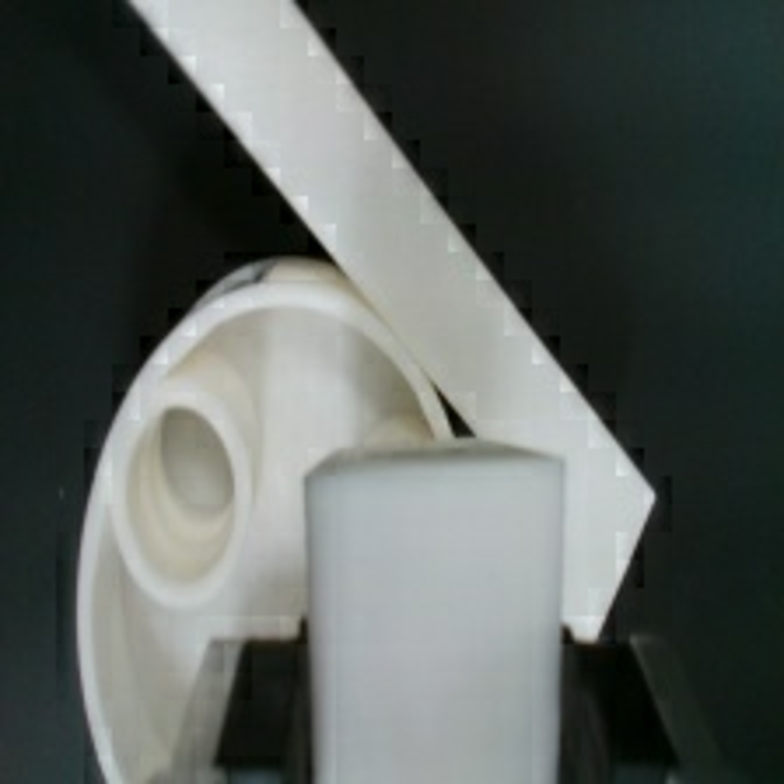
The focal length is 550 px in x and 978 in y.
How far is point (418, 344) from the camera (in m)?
0.14
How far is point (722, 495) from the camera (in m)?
0.19
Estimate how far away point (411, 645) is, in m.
0.08
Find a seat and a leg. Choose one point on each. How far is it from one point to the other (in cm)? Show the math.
Seat: at (159, 474), depth: about 14.6 cm
Leg: at (432, 603), depth: about 7.7 cm
Offset across the image: about 6.8 cm
Depth offset = 14.6 - 7.7 = 6.9 cm
Total distance = sqrt(offset across the image^2 + depth offset^2) = sqrt(6.8^2 + 6.9^2) = 9.7 cm
